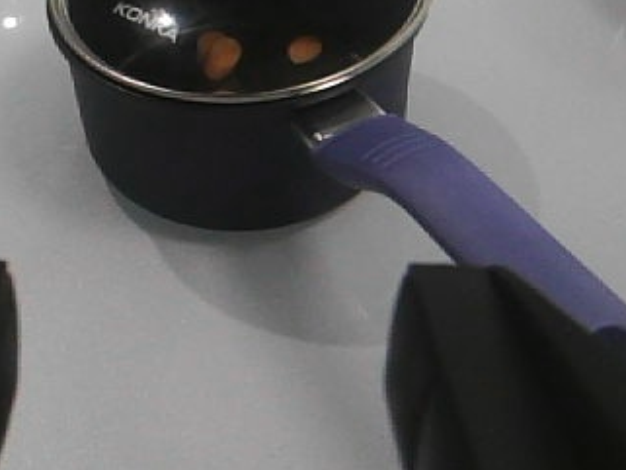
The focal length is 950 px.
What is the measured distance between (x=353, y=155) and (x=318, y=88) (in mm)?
33

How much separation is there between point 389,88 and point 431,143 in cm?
6.1

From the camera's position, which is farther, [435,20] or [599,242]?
[435,20]

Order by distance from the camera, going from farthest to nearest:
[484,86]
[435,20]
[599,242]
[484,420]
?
1. [435,20]
2. [484,86]
3. [599,242]
4. [484,420]

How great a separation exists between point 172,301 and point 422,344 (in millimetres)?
321

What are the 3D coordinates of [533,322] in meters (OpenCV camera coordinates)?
(0.021, 0.008, 0.100)

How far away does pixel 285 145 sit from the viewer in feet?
1.269

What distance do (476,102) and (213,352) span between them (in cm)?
19.4

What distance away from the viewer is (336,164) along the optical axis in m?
0.357

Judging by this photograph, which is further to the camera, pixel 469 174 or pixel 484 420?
pixel 469 174

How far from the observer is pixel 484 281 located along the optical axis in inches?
4.29

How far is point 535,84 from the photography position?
504mm

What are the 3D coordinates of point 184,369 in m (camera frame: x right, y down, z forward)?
(-0.052, 0.054, 0.395)

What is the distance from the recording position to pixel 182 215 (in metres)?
0.437

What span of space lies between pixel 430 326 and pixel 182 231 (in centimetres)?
34.5

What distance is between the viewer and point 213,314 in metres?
0.412

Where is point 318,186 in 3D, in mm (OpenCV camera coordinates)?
(3, -21, 418)

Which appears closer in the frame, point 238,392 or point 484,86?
point 238,392

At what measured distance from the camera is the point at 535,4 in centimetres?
54.7

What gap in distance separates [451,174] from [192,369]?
0.454ft

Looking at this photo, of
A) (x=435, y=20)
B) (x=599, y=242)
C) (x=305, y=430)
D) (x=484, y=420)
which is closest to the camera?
(x=484, y=420)

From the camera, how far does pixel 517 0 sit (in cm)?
54.8

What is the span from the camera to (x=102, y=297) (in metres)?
0.417
